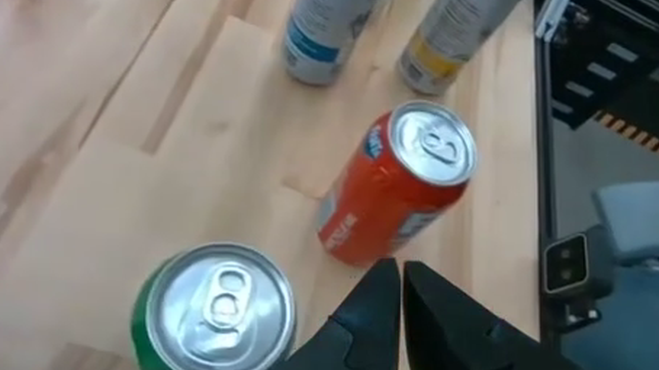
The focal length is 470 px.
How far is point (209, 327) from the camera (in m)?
0.17
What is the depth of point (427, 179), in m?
0.24
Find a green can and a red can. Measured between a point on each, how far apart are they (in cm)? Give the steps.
Green can: at (215, 312), depth ≈ 17.5 cm
Red can: at (396, 186), depth ≈ 24.8 cm
Gap across the image ≈ 8.8 cm
Depth gap = 24.8 - 17.5 = 7.3 cm
Straight-line distance = sqrt(gap across the image^2 + depth gap^2) = sqrt(8.8^2 + 7.3^2) = 11.4 cm
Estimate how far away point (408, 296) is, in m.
0.09
